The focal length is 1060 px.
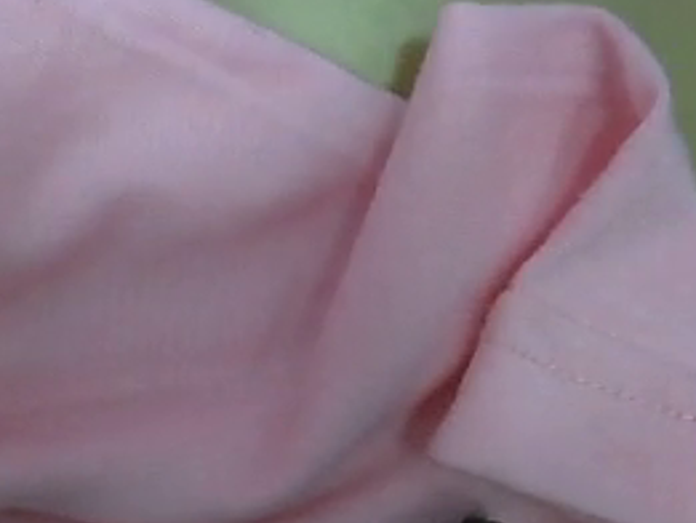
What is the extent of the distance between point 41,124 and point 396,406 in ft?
0.20

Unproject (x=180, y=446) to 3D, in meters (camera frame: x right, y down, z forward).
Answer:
(-0.023, 0.025, 0.142)

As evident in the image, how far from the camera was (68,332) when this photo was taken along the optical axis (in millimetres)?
140

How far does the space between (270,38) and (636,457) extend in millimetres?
74

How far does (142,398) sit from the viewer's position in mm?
143

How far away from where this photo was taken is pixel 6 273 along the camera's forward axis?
137 mm

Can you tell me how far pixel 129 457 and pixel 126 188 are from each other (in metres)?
0.04

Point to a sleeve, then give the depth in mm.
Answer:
[638, 412], 147 mm

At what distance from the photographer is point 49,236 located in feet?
0.45

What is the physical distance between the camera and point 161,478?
0.461ft

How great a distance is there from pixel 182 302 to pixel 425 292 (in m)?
0.03

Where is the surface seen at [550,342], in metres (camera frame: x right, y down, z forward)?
(0.026, 0.011, 0.145)

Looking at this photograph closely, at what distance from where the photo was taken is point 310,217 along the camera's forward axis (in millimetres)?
144

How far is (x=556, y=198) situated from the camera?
5.78 inches

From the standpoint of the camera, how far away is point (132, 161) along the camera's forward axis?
13.8 centimetres
